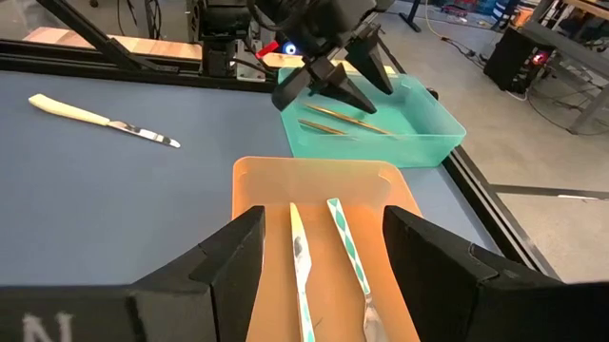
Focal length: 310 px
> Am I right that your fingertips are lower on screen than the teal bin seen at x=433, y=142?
yes
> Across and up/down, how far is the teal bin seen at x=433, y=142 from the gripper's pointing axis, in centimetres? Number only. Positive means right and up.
[17.5, -6.4]
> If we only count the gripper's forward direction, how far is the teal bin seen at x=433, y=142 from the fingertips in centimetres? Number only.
32.7
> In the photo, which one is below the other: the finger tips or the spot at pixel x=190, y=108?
the finger tips
